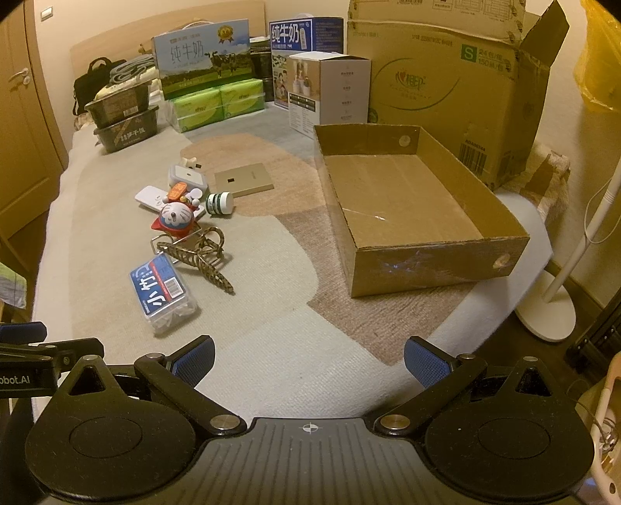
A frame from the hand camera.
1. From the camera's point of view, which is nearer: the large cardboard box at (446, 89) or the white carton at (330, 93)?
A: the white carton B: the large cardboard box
B: the large cardboard box
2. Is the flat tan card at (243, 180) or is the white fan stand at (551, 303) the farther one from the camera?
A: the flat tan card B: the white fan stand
B: the white fan stand
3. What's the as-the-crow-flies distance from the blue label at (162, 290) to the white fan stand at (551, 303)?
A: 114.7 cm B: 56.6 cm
A: 114.7 cm
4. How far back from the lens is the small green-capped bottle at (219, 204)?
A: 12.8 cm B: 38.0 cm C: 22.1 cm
B: 38.0 cm
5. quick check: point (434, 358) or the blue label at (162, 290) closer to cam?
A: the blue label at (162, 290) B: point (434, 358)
B: point (434, 358)
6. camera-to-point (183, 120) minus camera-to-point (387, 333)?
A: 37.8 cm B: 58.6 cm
A: 37.8 cm
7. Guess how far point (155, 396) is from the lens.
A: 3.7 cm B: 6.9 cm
B: 6.9 cm
